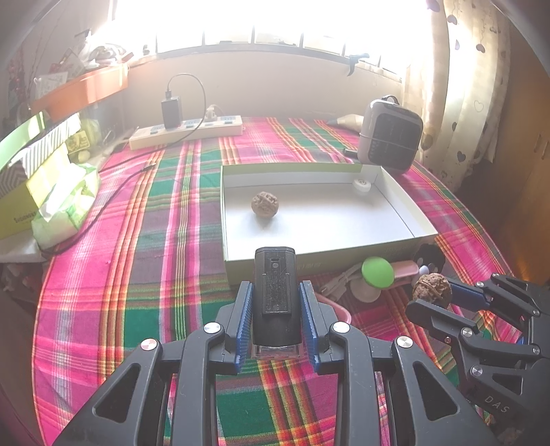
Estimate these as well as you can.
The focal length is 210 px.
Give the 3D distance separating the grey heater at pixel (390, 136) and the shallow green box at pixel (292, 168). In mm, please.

200 mm

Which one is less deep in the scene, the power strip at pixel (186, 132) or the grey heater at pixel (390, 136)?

The grey heater

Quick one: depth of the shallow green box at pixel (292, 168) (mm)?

272 mm

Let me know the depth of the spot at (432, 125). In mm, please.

401 mm

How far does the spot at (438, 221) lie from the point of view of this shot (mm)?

278 mm

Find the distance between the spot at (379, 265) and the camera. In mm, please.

172 mm

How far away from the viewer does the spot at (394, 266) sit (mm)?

181 mm

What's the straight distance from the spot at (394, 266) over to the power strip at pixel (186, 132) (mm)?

429 mm

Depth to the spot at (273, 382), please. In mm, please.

128 mm

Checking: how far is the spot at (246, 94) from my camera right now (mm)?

513 mm

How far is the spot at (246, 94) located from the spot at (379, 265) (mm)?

576 mm

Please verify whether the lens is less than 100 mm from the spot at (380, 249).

No

